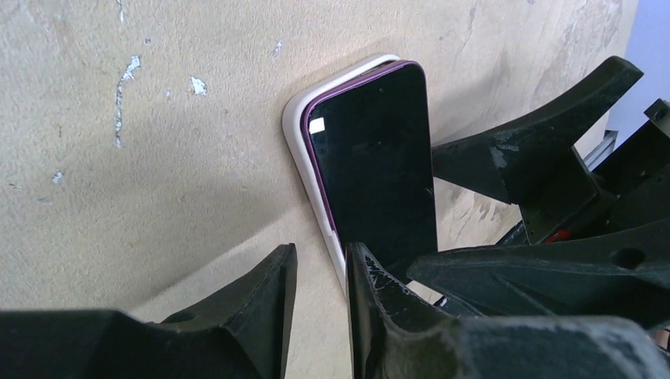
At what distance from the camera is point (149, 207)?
0.12 metres

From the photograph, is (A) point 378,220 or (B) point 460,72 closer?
(A) point 378,220

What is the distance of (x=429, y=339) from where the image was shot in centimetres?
3.5

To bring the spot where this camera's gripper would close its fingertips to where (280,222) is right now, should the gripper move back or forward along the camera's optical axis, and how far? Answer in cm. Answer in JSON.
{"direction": "forward", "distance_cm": 1.9}

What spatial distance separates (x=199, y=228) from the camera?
0.14 m

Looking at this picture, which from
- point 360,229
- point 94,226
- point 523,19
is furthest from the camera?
point 523,19

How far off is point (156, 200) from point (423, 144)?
0.14 meters

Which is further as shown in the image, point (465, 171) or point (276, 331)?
point (465, 171)

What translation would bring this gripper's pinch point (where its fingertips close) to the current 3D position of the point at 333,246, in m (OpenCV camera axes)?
(0.004, 0.005, 0.040)

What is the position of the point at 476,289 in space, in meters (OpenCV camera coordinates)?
(0.060, 0.043, 0.149)

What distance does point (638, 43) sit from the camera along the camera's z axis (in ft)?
1.67

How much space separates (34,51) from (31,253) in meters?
0.06

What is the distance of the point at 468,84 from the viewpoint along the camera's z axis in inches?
9.58

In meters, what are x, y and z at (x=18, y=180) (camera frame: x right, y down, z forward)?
(-0.094, -0.004, 0.099)

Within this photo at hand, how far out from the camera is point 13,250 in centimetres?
10.3

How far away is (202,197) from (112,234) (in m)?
0.03

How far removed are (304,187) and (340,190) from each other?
0.063 ft

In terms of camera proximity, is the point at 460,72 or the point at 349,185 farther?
the point at 460,72

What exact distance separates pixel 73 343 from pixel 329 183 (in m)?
0.14

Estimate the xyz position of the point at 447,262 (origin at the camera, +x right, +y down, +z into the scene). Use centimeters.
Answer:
(4.6, 3.0, 14.5)

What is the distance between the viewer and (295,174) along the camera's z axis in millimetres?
165

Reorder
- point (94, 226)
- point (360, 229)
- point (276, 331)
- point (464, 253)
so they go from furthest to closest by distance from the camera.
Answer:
point (360, 229) > point (464, 253) > point (94, 226) > point (276, 331)

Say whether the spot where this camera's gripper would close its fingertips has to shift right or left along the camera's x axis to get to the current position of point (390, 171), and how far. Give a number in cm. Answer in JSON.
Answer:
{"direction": "right", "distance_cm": 3.6}

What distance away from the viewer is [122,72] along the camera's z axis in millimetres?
108

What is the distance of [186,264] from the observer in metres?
0.14

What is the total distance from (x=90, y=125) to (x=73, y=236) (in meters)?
0.04

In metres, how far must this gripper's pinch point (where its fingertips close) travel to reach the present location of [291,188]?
0.04
